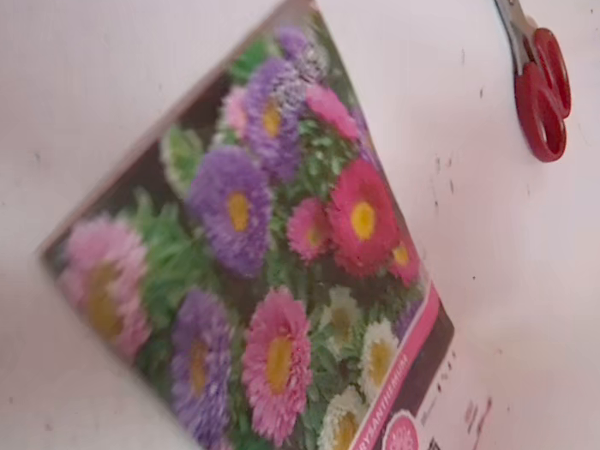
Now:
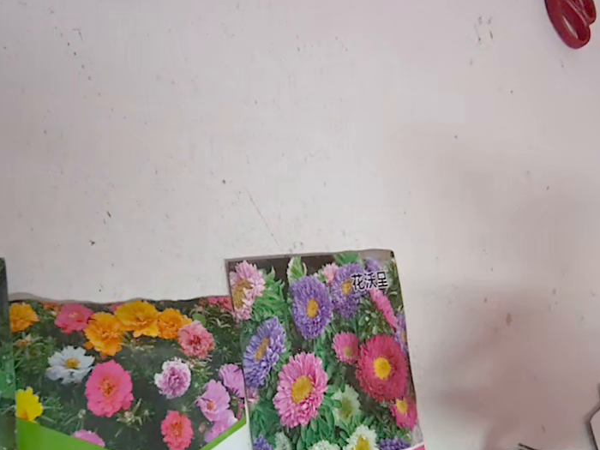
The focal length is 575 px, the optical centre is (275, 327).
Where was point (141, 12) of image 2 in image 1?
out of view
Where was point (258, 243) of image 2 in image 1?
out of view
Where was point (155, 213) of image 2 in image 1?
out of view
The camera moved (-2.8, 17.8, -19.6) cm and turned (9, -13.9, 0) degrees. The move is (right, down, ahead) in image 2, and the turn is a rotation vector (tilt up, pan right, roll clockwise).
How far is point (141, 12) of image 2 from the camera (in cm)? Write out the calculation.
Same point in image 1: out of view, so can't triangulate
Depth by eye ≈ 25.3 cm
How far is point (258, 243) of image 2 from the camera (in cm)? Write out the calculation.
Same point in image 1: out of view, so can't triangulate
Depth by eye ≈ 27.6 cm
